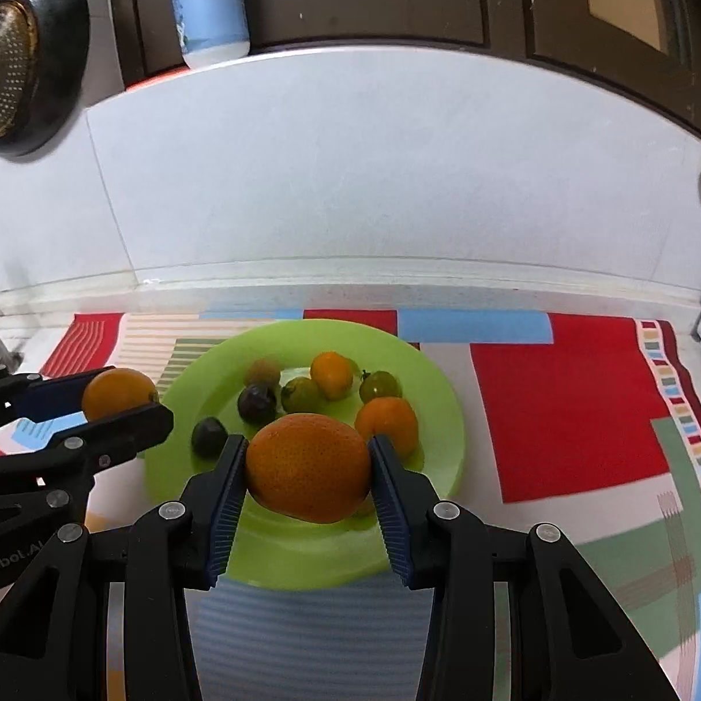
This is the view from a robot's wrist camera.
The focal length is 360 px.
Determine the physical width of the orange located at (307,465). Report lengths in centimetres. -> roughly 3.8 cm
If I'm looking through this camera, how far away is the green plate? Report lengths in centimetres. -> roughly 17.3 cm
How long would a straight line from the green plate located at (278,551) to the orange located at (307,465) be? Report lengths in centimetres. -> roughly 11.0 cm
